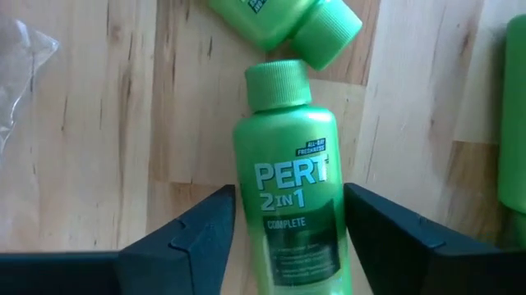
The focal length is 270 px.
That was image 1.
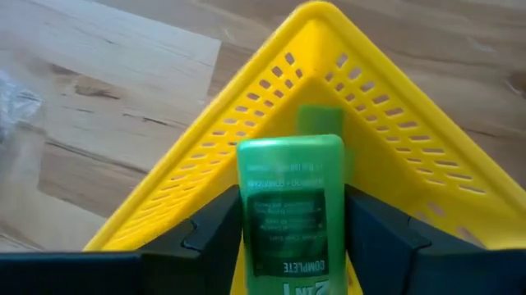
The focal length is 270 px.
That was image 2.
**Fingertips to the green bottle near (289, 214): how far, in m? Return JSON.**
{"value_m": 0.023}

